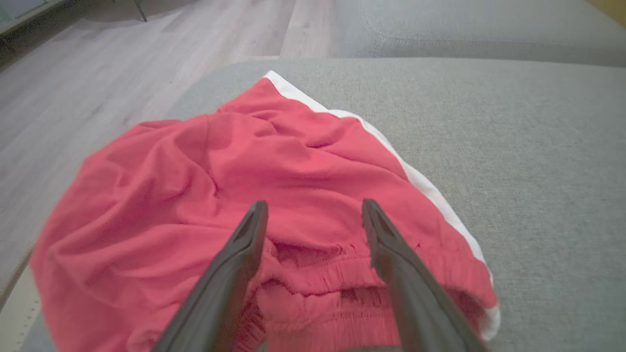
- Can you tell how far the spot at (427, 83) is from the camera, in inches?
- 10 in from the camera.
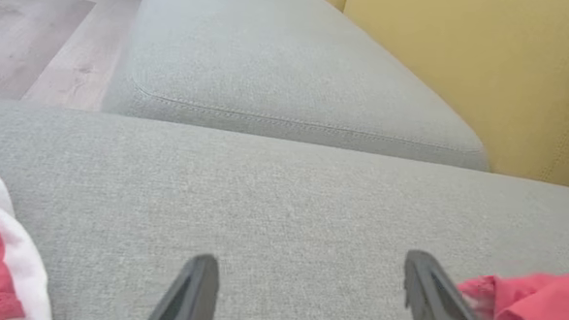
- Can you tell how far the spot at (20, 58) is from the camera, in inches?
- 58 in from the camera.
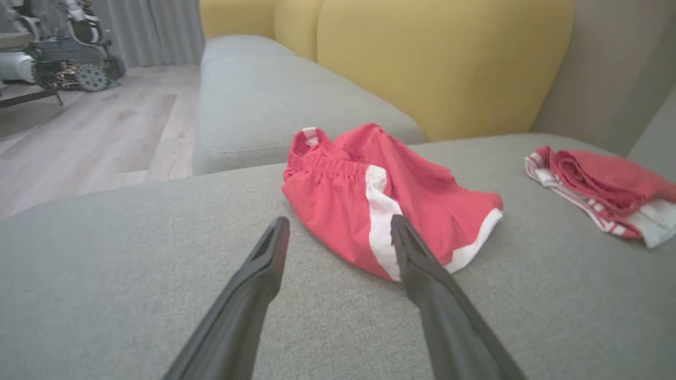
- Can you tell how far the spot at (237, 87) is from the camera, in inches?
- 31 in from the camera.
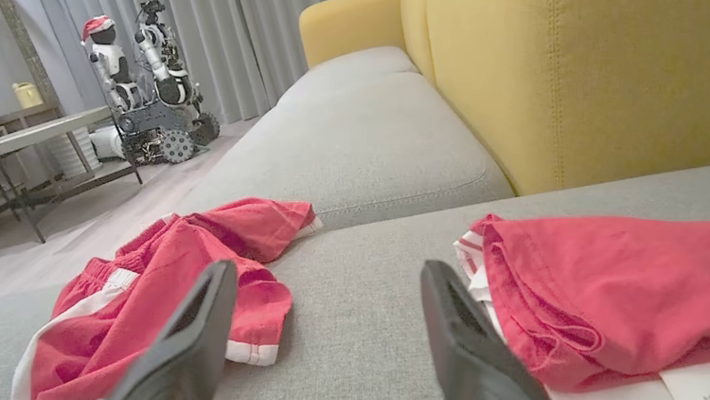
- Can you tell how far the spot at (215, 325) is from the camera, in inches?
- 3 in from the camera.
